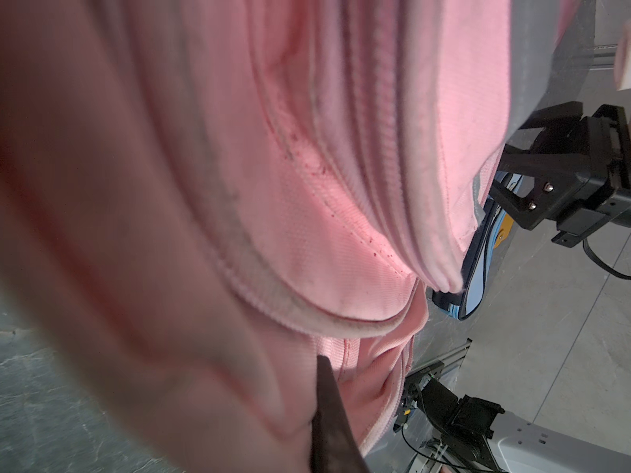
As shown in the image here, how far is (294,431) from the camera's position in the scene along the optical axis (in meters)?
0.07

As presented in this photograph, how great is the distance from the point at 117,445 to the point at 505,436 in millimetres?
500

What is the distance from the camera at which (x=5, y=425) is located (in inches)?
4.93

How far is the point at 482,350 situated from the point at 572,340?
19.2cm

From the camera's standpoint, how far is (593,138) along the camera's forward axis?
20.8cm

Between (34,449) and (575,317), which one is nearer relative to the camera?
(34,449)

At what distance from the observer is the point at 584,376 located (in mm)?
632

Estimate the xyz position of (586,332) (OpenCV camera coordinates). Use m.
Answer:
(0.616, 0.203, 0.634)

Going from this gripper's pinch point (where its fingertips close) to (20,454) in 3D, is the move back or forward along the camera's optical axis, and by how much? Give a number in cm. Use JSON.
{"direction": "forward", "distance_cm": 3.8}

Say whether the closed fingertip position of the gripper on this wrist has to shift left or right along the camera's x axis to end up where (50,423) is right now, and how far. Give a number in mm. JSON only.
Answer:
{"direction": "left", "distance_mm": 135}

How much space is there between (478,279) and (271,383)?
0.44 m

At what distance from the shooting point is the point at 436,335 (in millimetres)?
536

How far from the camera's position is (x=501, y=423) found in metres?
0.43

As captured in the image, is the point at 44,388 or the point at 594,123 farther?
the point at 594,123

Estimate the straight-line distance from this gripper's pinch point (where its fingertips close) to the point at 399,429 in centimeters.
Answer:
59.7

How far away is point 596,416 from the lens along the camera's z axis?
0.61m

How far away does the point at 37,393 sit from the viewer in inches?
5.08

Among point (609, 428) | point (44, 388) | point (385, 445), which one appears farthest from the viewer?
point (609, 428)

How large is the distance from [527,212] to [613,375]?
2.122 ft

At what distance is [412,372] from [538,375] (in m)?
0.41

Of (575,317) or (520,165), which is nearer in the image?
(520,165)

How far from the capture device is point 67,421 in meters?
0.14

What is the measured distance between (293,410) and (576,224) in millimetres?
276

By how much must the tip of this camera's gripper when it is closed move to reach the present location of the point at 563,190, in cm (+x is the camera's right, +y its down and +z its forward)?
(20.1, -8.2, 12.0)

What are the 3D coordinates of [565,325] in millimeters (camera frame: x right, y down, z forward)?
(592, 196, 658)

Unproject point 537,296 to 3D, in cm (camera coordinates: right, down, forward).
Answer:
(56.0, 14.1, 69.6)

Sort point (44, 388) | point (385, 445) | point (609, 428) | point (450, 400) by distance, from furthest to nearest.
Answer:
point (609, 428) > point (385, 445) > point (450, 400) > point (44, 388)
